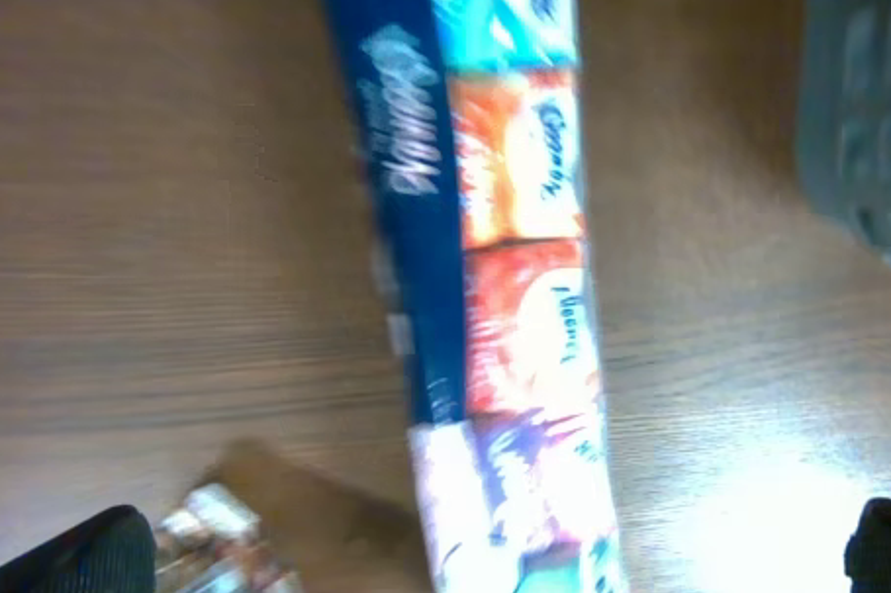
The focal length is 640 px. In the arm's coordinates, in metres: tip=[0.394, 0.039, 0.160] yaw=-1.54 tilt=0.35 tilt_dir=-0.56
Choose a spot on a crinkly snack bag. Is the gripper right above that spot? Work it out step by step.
Crinkly snack bag: pixel (517, 112)
Spot straight below the gripper: (457, 363)
Error right in the image ~ 0.019 m
Error up in the image ~ 0.079 m
Image right, in the arm's axes = (cos(yaw), sin(yaw)) = (cos(-1.54), sin(-1.54)) = (0.031, -1.000)
Image up, in the arm's axes = (-sin(yaw), cos(yaw)) = (1.000, 0.031)
Move = error right * image right + error up * image up = 0.019 * (0.031, -1.000) + 0.079 * (1.000, 0.031) = (0.080, -0.017) m
Target = tip + move = (0.394, 0.039) + (0.080, -0.017) = (0.474, 0.022) m
Distance to move = sqrt(0.080**2 + (-0.017)**2) = 0.082 m
Lined up (within 0.02 m)? 0.082 >= 0.02, so no
